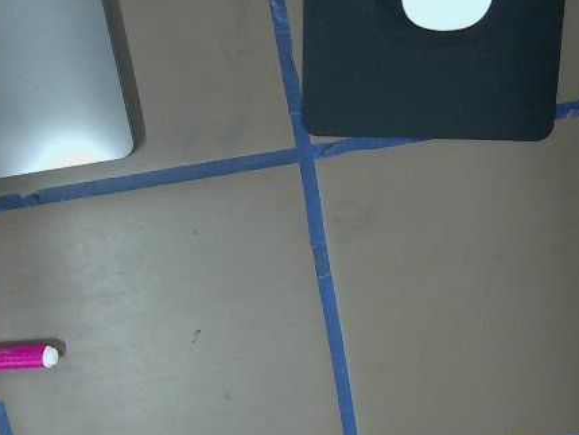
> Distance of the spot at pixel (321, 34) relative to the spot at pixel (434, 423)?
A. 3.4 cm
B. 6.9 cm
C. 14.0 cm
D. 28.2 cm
D
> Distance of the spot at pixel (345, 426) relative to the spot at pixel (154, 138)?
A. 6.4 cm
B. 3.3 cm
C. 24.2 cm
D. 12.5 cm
C
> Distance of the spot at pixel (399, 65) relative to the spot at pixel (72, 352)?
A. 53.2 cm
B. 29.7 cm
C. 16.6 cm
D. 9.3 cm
B
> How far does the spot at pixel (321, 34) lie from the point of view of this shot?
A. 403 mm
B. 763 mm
A
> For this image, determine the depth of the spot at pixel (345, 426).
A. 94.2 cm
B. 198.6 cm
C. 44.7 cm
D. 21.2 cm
C
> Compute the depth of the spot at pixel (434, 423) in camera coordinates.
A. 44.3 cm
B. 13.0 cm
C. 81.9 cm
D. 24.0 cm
A
